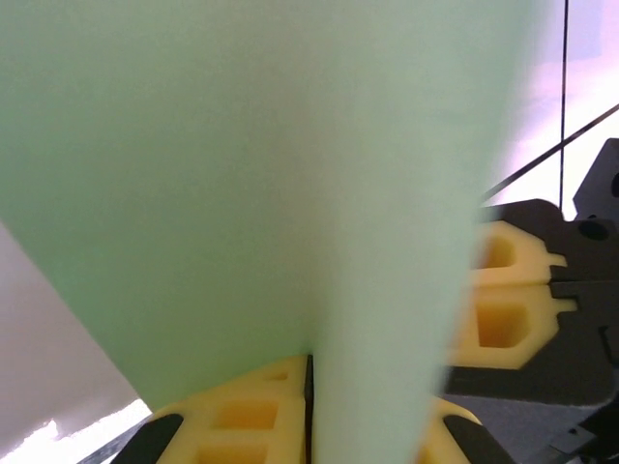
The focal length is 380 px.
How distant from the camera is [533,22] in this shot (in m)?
0.17

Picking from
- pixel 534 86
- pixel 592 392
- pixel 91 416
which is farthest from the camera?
pixel 534 86

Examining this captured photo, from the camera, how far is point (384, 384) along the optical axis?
7.4 cm

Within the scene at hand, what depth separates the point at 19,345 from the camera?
76 millimetres

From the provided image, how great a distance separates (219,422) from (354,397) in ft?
0.08

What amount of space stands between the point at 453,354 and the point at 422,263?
1.18 inches

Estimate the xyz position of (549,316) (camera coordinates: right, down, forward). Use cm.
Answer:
(4.9, 1.7, 7.7)

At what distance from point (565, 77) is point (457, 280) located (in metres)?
0.16

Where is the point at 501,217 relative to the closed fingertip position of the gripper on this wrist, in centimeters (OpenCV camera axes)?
(4.9, -3.8, 0.4)

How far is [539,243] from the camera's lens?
0.09 metres

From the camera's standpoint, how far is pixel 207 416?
0.06m

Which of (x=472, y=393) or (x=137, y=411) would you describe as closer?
(x=472, y=393)

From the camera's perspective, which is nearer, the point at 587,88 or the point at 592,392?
the point at 592,392

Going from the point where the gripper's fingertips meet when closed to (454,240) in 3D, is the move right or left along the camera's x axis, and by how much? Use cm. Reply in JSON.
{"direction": "right", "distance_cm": 4.0}

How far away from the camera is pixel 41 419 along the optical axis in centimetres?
8.0

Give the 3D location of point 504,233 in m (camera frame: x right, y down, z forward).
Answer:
(0.049, 0.000, 0.094)

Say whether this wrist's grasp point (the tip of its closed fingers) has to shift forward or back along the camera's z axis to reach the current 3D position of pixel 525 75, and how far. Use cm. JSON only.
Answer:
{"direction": "forward", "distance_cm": 7.9}

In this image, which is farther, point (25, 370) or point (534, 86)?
point (534, 86)

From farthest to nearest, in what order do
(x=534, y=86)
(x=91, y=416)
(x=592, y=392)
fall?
(x=534, y=86)
(x=91, y=416)
(x=592, y=392)

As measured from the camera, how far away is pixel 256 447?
57 millimetres

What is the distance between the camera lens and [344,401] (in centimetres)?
6.8

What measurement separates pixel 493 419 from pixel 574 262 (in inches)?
1.52

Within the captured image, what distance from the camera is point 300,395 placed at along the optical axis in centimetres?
7.0

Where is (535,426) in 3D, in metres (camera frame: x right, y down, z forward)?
(0.042, 0.036, 0.070)

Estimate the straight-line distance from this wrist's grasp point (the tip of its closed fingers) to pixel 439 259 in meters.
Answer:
0.04

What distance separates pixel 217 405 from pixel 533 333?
0.06m

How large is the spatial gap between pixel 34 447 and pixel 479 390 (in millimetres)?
92
